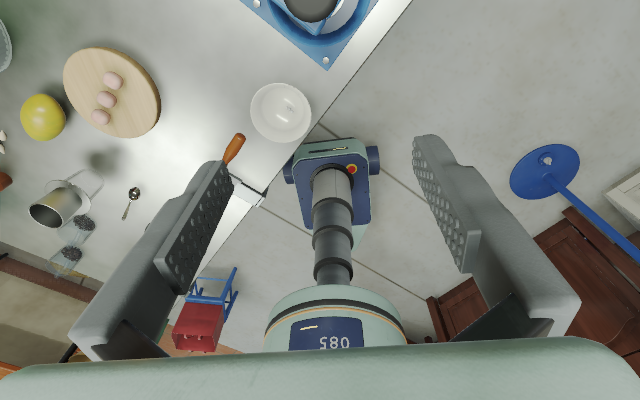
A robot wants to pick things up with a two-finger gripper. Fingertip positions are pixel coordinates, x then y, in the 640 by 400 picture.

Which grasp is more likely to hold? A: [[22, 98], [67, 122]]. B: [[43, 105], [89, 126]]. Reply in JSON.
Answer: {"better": "A", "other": "finger_hits_object"}

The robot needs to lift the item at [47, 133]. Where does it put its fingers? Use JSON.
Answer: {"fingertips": [[25, 96], [61, 136]]}

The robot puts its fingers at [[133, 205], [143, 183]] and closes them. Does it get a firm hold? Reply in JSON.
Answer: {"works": false, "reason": "blocked"}

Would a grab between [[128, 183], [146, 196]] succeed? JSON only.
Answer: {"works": true}

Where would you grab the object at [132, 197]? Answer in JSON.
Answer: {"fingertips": [[121, 183], [149, 201]]}

